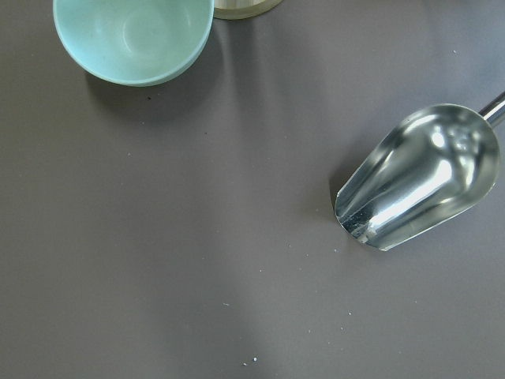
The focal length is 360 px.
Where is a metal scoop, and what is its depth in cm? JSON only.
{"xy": [435, 165], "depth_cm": 32.5}
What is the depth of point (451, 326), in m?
0.351
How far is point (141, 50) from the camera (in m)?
0.347
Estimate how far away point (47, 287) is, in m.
0.358
